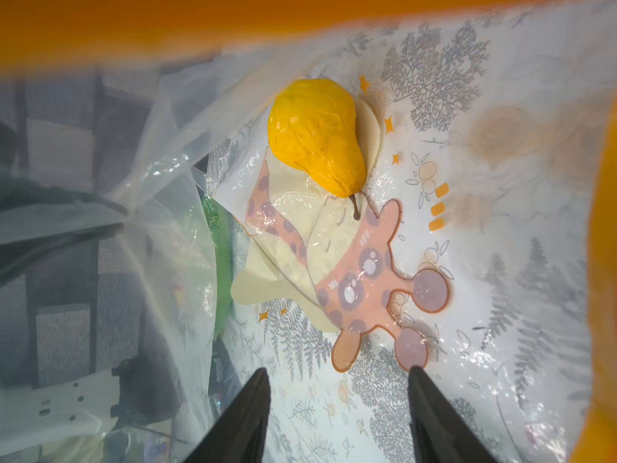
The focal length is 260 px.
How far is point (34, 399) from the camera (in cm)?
29.5
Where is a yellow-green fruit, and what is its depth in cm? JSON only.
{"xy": [312, 114], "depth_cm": 18.6}
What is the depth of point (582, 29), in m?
0.116
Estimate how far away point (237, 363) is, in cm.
40.4
